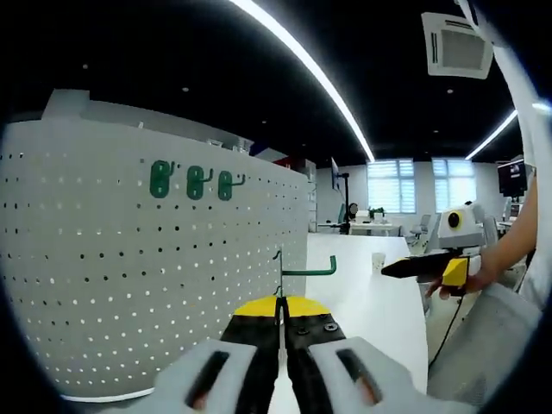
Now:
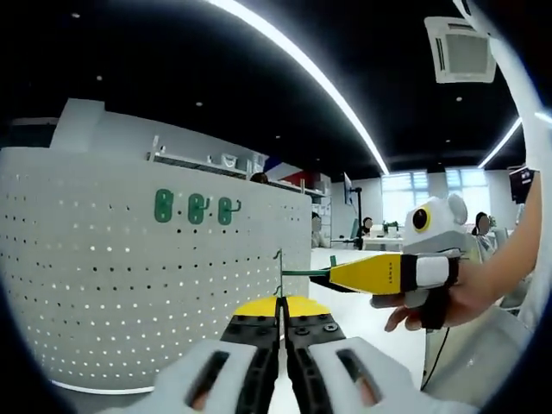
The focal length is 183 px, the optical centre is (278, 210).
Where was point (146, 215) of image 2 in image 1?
[140, 189]
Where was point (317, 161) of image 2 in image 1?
[303, 147]
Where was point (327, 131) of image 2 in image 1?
[314, 117]
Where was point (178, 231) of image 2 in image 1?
[176, 208]
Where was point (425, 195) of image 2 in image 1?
[411, 182]
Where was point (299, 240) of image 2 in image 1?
[297, 220]
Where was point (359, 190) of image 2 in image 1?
[346, 175]
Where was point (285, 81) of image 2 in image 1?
[274, 66]
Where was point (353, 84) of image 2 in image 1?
[342, 71]
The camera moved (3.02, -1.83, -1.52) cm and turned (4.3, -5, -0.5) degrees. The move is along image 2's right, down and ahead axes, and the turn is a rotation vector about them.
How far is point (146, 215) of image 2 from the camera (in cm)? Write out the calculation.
In image 1: (140, 189)
Lens distortion: too large to triangulate
Depth ≈ 18.9 cm
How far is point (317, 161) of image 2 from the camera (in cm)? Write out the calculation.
In image 1: (303, 147)
Lens distortion: small
Corrected for the turn = (303, 147) rotated by (-4.3, 5, 0.5) degrees = (319, 161)
Parallax in x = 319 - 317 = 2 px, too small to triangulate
Depth ≈ 448.2 cm
